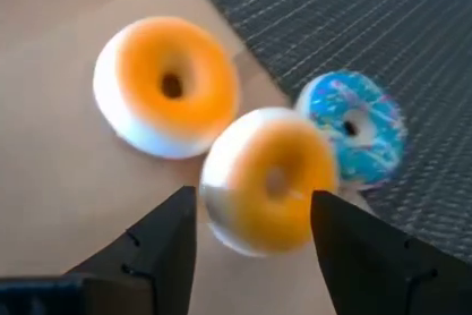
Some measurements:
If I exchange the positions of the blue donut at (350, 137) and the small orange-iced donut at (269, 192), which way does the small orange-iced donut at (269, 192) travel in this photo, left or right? Right
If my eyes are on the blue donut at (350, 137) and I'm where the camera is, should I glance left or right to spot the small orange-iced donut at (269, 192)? Left
